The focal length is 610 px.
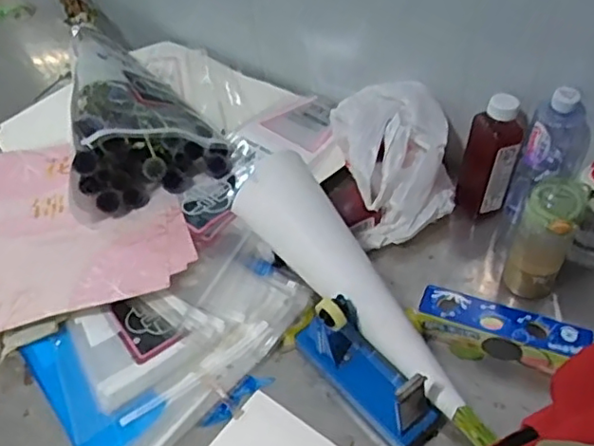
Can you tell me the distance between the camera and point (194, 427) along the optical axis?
77.0 centimetres

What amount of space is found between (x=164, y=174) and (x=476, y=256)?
0.505m

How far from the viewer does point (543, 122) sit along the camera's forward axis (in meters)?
0.799

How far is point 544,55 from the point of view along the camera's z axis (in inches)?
35.82

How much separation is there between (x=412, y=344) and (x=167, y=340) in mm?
333

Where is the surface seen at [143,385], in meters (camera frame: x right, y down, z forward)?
(-0.203, 0.216, 0.803)

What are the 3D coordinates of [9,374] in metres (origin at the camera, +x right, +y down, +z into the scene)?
(-0.398, 0.209, 0.839)

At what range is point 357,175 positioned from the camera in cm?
92.3

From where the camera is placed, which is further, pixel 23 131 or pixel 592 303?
pixel 23 131

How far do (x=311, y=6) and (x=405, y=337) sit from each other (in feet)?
2.048

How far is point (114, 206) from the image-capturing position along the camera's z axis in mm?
970

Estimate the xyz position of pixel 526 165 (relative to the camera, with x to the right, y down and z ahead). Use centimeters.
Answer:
(33.5, -8.4, 88.7)

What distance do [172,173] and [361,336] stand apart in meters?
0.434

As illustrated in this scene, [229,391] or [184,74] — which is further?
[184,74]

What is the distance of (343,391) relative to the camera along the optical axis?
0.785 metres

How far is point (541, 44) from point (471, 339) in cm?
44.2

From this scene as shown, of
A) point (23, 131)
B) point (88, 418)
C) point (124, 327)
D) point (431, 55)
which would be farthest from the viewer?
point (23, 131)

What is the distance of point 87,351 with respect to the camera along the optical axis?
83.3cm

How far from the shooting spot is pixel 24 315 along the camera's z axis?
2.773 ft

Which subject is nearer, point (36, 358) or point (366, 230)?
point (36, 358)

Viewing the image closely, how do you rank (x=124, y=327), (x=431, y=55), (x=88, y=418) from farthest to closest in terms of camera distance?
(x=431, y=55)
(x=124, y=327)
(x=88, y=418)

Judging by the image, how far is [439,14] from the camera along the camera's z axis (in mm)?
892

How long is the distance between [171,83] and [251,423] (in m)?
0.752
